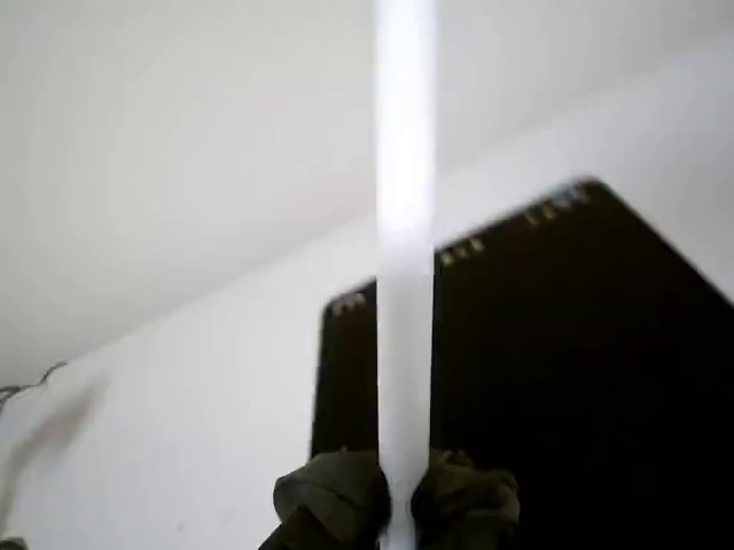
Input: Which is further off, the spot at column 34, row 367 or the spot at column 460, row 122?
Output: the spot at column 34, row 367
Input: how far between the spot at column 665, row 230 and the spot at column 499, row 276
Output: ~3.4 inches
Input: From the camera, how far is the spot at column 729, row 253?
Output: ~7.3 inches
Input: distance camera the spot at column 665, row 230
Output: ~8.5 inches
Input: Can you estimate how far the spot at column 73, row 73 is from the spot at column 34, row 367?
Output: ~17.9 inches
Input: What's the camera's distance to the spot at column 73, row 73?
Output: ~14.0 inches
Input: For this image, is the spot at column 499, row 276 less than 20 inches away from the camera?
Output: yes
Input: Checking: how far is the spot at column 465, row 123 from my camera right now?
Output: ~14.4 inches
